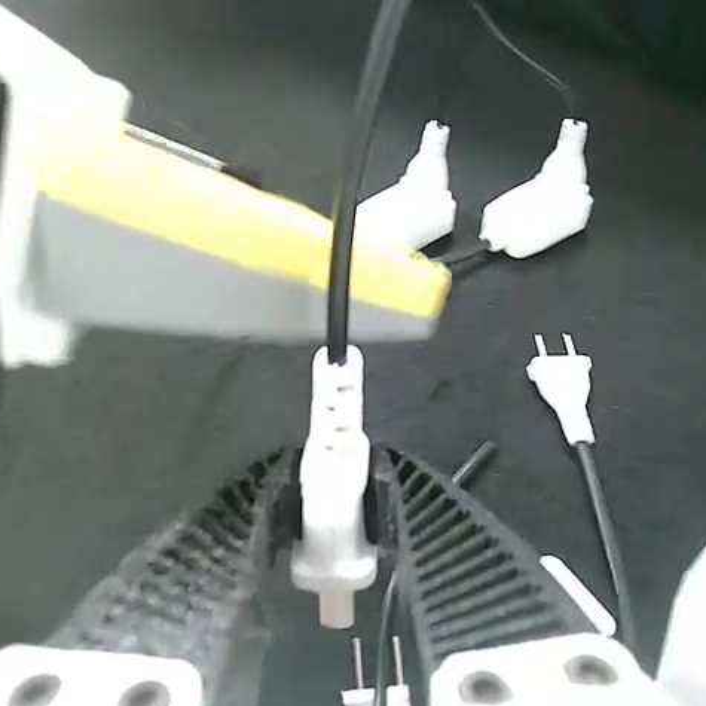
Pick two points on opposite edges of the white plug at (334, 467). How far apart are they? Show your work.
Actual span ≈ 5.0 cm
Edges: (334, 364), (334, 627)
Apparent span = 627 − 364 = 263 px
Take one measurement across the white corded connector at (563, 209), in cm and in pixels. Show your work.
Actual span ≈ 3.4 cm
Edges: (531, 180), (583, 227)
Apparent span = √((583 − 531)² + (227 − 180)²) = 70 px
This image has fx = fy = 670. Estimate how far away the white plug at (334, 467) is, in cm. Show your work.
Depth = focal length × actual span / apparent span = 670 × 5.0 / 263 = 12.7 cm
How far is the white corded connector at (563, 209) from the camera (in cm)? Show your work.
Depth = focal length × actual span / apparent span = 670 × 3.4 / 70 = 32.5 cm
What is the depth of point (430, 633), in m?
0.082
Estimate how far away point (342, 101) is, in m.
0.392
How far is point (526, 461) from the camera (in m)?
0.256
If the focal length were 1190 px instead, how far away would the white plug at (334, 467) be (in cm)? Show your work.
Depth = focal length × actual span / apparent span = 1190 × 5.0 / 263 = 22.6 cm
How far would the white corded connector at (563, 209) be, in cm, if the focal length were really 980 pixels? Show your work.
Depth = focal length × actual span / apparent span = 980 × 3.4 / 70 = 47.6 cm
